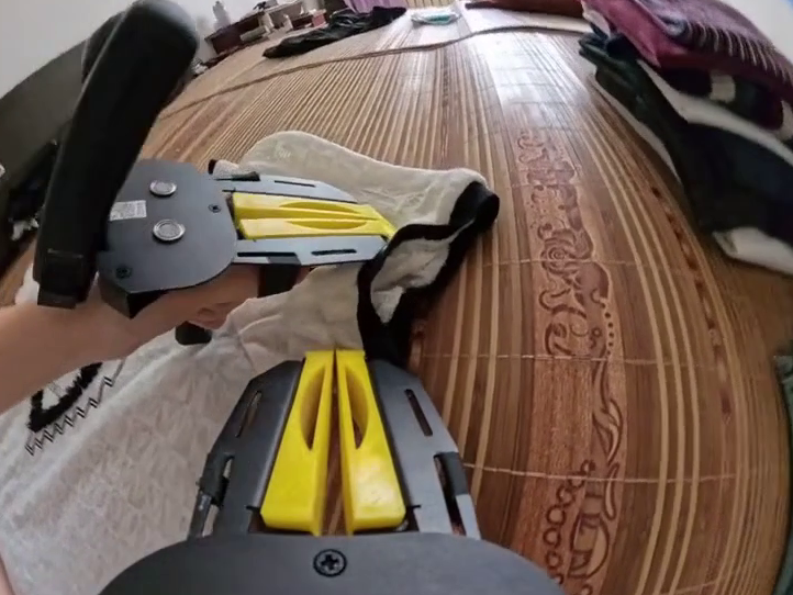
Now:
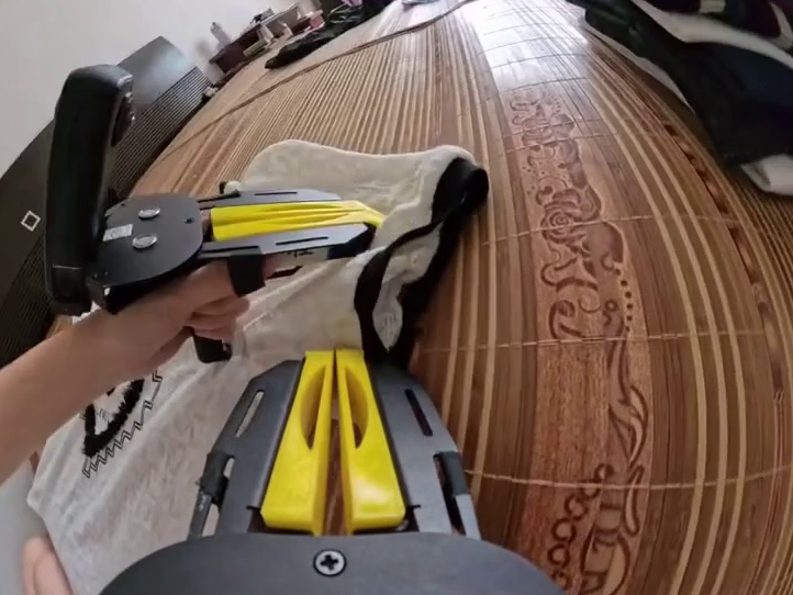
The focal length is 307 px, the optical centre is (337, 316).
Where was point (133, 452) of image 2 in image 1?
[88, 432]
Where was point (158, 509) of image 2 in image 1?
[115, 496]
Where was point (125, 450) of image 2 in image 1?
[78, 428]
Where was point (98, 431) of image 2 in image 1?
[46, 406]
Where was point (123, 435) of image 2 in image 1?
[76, 411]
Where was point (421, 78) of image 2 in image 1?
[427, 98]
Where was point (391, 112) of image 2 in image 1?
[396, 124]
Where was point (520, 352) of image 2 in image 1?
[518, 363]
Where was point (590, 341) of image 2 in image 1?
[578, 360]
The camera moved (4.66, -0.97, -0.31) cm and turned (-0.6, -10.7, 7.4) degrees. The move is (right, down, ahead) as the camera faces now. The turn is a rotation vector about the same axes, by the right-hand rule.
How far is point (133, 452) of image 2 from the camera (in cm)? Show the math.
Match in image 1: (88, 432)
Lens distortion: too large to triangulate
Depth by eye ≈ 30.7 cm
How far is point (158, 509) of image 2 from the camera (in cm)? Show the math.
Match in image 1: (115, 496)
Lens distortion: too large to triangulate
Depth by eye ≈ 24.7 cm
